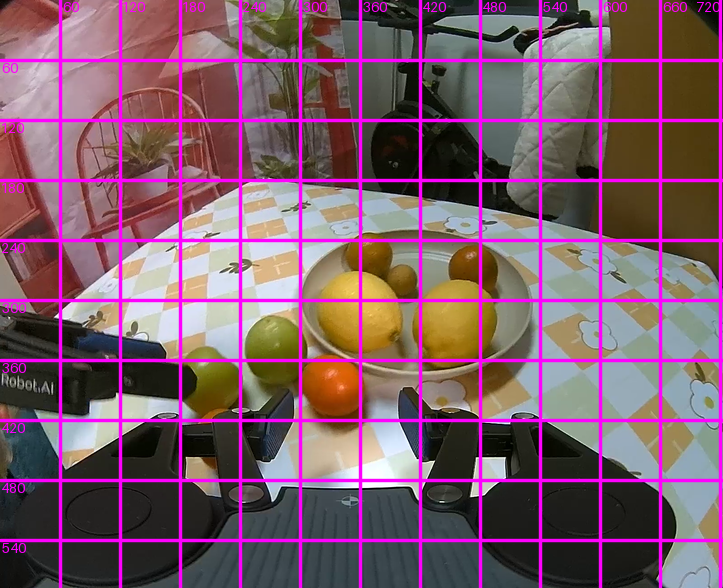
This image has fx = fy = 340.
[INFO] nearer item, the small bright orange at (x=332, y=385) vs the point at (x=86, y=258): The small bright orange at (x=332, y=385)
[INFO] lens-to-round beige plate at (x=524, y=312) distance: 24.0cm
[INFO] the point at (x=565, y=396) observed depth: 20.2cm
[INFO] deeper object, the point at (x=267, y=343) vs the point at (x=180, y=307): The point at (x=180, y=307)
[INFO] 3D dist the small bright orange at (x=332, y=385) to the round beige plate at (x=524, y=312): 15.9cm
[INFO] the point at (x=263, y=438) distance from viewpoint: 9.6cm
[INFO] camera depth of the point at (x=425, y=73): 101.5cm
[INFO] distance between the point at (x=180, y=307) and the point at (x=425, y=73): 123.9cm
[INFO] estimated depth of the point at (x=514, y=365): 23.2cm
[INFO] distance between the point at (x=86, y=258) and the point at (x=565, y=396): 113.0cm
